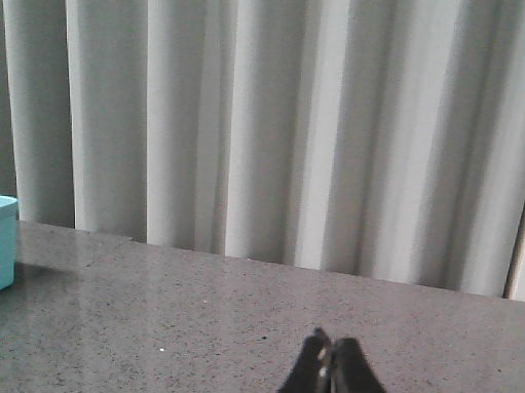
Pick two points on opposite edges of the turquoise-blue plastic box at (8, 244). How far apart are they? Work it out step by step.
Actual span: about 10.1 cm
Endpoints: (8, 197), (8, 285)
Span in the image = 285 - 197 = 88 px
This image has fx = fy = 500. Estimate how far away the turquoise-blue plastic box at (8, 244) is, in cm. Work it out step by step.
Distance = focal length * actual span / span in the image = 500 * 10.1 / 88 = 57.4 cm
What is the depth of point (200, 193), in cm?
75.5
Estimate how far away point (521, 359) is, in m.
0.552
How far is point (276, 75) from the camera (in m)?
0.679
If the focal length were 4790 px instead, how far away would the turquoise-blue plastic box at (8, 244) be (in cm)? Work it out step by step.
Distance = focal length * actual span / span in the image = 4790 * 10.1 / 88 = 549.8 cm
